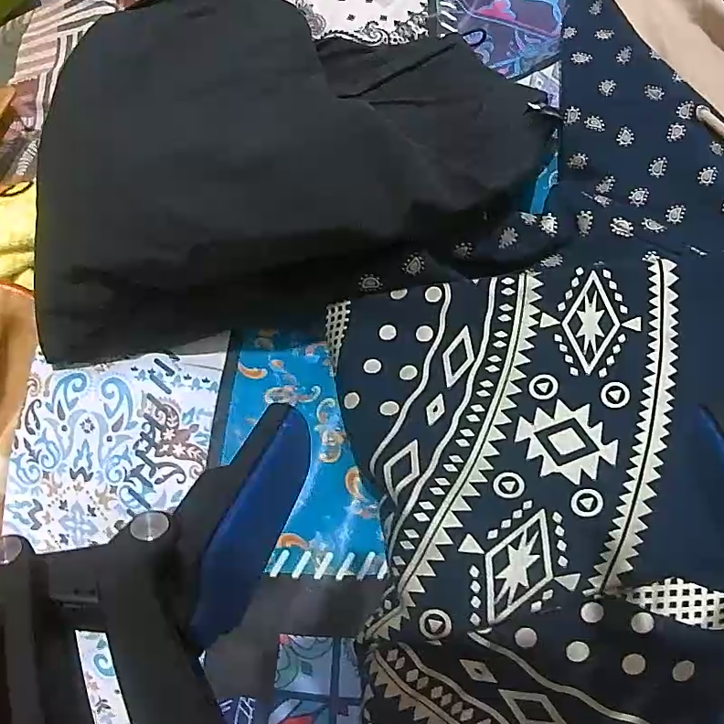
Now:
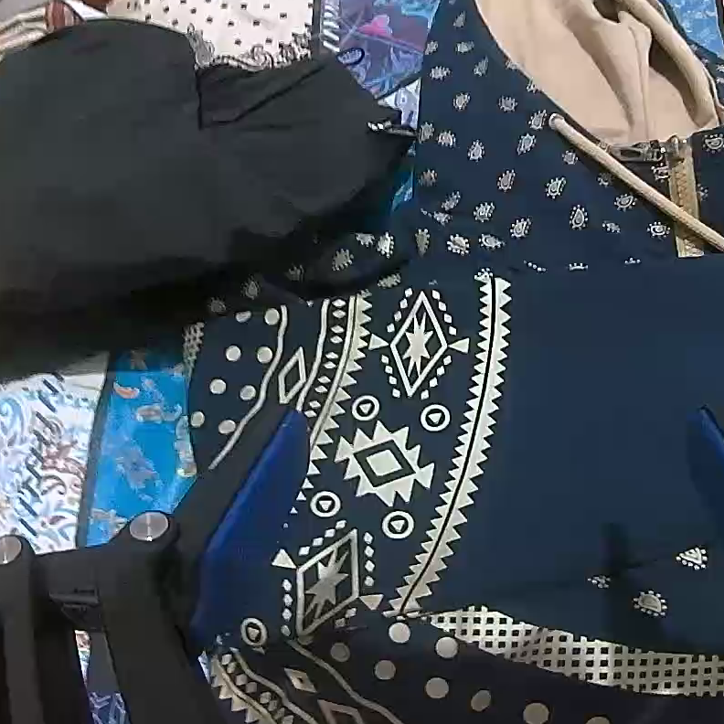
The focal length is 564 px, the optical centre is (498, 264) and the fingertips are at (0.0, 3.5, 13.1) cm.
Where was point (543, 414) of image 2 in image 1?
[721, 391]
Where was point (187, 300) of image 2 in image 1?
[325, 277]
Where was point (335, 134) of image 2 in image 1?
[500, 111]
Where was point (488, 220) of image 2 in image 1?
[644, 205]
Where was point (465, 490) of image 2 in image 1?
[651, 465]
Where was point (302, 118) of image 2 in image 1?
[436, 95]
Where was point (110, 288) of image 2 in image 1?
[256, 259]
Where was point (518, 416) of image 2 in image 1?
[695, 392]
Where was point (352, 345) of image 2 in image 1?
[522, 323]
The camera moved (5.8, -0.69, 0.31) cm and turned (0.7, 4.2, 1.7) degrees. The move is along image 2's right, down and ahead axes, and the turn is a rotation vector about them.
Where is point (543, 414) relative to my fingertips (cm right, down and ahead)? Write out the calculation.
In image 1: (721, 391)
Lens distortion: too large to triangulate
Depth ≈ 21.7 cm
Right of the camera = (x − centre x) × depth / focal length = (543 − 498) × 21.7 / 564 = 1.7 cm
Down from the camera = (y − centre y) × depth / focal length = (414 − 264) × 21.7 / 564 = 5.8 cm
From the fingertips = (right, down, depth) − fingertips = (1.7, 5.8, 21.7) − (0.0, 3.5, 13.1) = (1.7, 2.3, 8.6) cm
Between the fingers? no
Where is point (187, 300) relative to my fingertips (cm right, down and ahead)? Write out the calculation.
In image 1: (325, 277)
Lens distortion: too large to triangulate
Depth ≈ 23.6 cm
Right of the camera ≈ -14.6 cm
Down from the camera ≈ 1.7 cm
From the fingertips = (right, down, depth) − fingertips = (-14.6, 1.7, 23.6) − (0.0, 3.5, 13.1) = (-14.6, -1.8, 10.5) cm
Between the fingers? no
